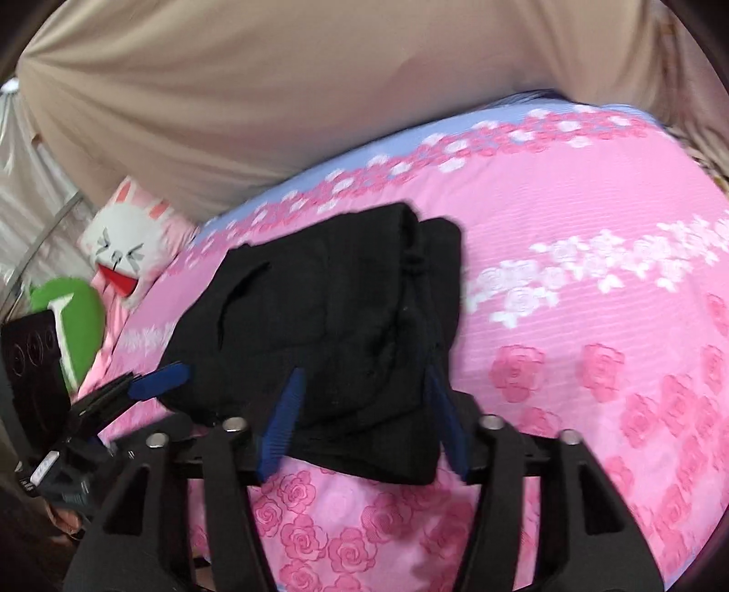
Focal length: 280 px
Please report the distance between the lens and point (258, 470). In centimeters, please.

6 cm

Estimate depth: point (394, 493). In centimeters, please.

14 cm

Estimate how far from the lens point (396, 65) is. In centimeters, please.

33 cm

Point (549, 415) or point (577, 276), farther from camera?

point (577, 276)

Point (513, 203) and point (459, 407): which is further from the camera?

point (513, 203)

